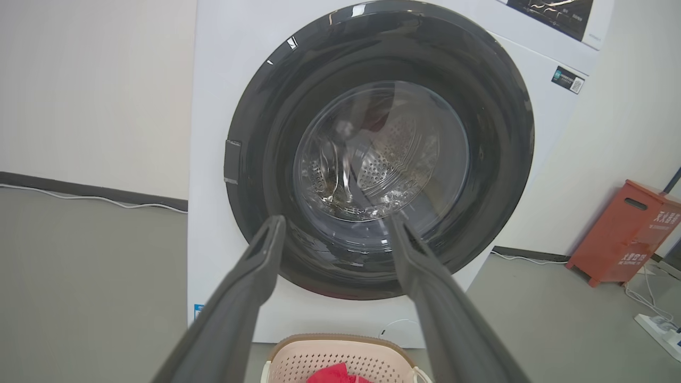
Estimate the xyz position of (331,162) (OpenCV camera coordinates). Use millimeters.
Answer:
(-10, -37, 408)

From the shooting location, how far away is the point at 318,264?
0.431 metres

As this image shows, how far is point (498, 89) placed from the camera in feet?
1.144

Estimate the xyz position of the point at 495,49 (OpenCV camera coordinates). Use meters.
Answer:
(0.201, -0.175, 0.319)

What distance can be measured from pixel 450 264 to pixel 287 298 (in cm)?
31.0

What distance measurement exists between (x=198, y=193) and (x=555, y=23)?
0.589m

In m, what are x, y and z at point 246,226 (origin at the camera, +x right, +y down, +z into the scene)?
(-0.137, 0.062, 0.382)

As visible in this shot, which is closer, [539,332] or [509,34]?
[509,34]

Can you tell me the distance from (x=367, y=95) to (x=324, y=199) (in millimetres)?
176

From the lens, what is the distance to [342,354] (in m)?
0.473

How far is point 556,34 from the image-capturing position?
361 millimetres

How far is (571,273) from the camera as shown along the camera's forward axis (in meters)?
1.074

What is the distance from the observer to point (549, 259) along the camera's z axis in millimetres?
1096

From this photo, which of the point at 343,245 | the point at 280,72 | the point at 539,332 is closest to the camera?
the point at 280,72

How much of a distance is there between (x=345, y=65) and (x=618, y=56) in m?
1.023

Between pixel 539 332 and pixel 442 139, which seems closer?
pixel 442 139

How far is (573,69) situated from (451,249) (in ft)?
1.135

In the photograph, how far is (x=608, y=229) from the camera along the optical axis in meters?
0.992

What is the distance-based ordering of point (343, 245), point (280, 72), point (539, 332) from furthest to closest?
point (539, 332) > point (343, 245) > point (280, 72)

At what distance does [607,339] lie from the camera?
0.770 metres

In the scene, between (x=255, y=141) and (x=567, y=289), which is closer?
(x=255, y=141)

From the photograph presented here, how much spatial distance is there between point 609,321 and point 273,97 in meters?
1.303

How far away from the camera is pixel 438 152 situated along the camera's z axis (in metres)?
0.432
